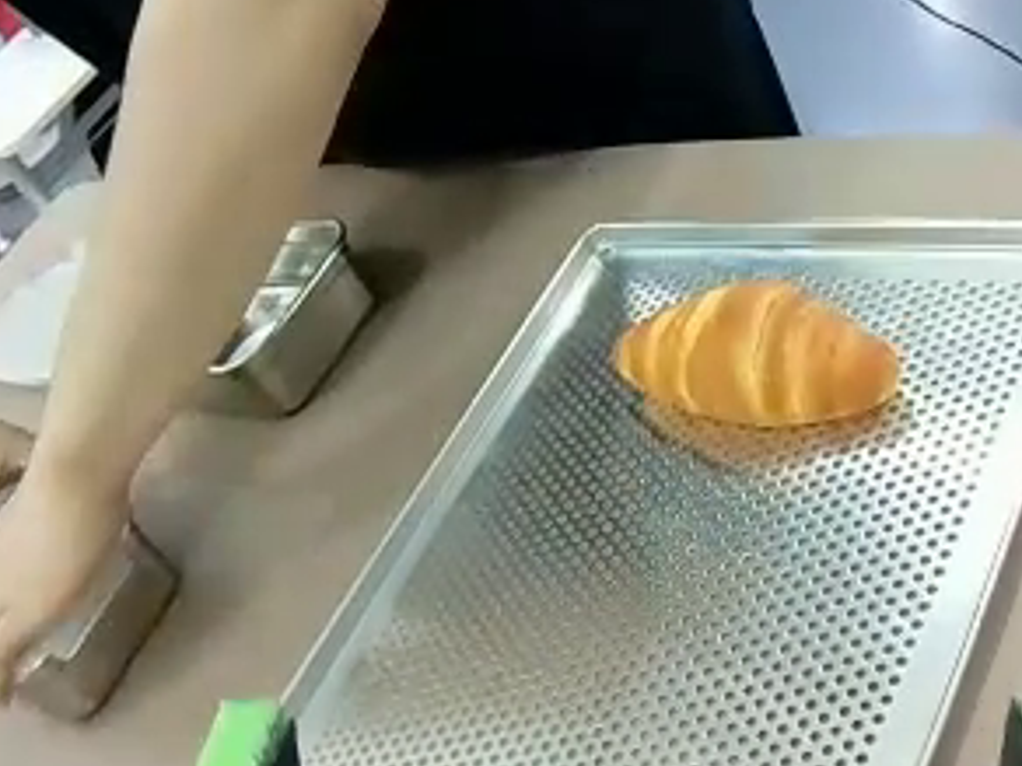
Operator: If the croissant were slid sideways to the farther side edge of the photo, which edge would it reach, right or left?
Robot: Left.
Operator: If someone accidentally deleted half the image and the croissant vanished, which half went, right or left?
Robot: Right.
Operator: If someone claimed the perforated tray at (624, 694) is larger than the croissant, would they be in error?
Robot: No.
